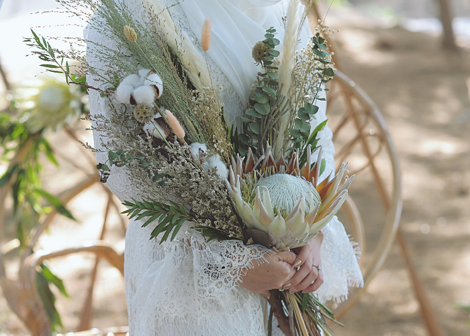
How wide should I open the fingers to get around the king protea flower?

Roughly 170 millimetres

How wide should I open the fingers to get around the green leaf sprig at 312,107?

Roughly 42 millimetres

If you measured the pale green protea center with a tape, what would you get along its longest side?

Roughly 99 millimetres

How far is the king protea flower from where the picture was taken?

Roughly 983 millimetres

